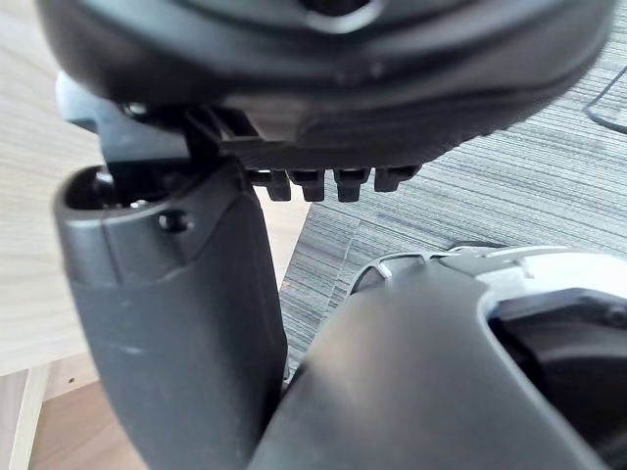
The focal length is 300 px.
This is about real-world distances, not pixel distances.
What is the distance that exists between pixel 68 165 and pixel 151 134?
23.8 centimetres

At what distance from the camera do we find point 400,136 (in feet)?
0.197

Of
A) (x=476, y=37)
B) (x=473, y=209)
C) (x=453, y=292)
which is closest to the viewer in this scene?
(x=476, y=37)

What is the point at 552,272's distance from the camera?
10.7 cm

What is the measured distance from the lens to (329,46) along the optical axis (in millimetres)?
42

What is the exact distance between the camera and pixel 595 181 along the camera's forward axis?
47.6cm

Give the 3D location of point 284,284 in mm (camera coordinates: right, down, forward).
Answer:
(-77, 100, 664)

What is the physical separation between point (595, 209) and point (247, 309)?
2.047 ft

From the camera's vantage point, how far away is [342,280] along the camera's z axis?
622mm

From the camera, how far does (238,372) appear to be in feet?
0.197

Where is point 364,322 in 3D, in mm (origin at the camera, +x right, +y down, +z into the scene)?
(13, 23, 82)

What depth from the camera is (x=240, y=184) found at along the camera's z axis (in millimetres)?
61

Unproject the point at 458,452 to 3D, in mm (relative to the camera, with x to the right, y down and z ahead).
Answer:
(22, 34, 47)

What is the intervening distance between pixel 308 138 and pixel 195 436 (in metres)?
0.064

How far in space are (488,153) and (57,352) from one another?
2.173 feet

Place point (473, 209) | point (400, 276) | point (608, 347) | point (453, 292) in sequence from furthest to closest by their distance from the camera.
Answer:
point (473, 209), point (400, 276), point (453, 292), point (608, 347)

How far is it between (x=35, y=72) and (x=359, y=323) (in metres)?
0.248

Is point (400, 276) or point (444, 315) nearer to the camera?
point (444, 315)

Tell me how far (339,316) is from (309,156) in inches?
1.96

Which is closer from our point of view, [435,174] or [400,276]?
[400,276]

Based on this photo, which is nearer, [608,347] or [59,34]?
[59,34]

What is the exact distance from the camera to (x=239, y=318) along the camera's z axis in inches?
2.37

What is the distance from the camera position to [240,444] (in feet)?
0.205
